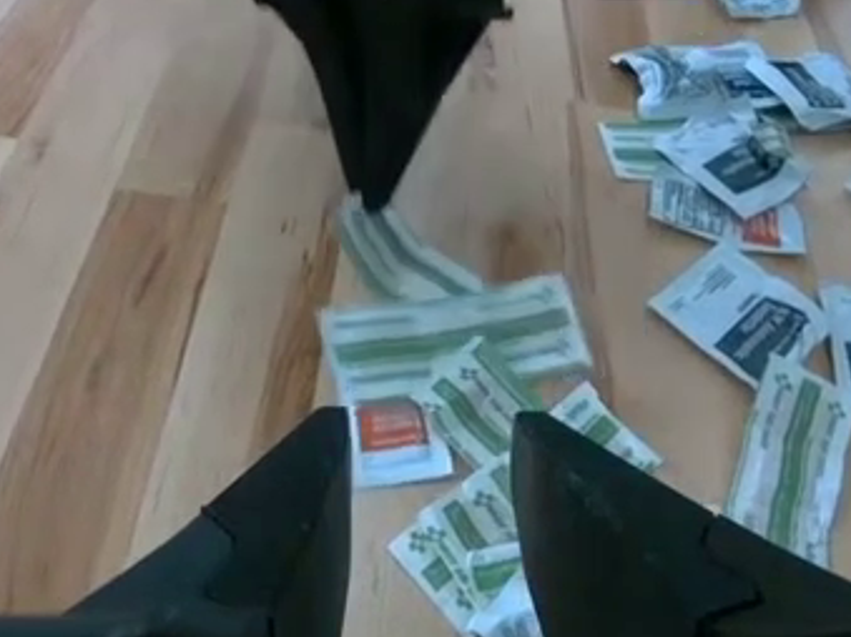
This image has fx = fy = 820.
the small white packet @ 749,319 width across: 4.9 cm
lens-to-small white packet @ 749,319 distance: 29.1 cm
